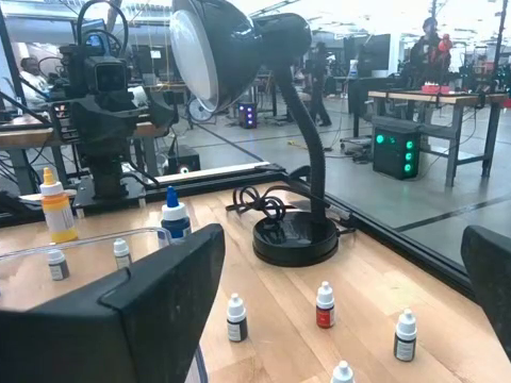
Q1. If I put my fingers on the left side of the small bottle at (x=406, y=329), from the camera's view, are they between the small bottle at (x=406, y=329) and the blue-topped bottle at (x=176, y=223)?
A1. yes

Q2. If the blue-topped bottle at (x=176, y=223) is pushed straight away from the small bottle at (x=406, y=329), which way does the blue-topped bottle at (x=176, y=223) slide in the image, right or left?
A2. left

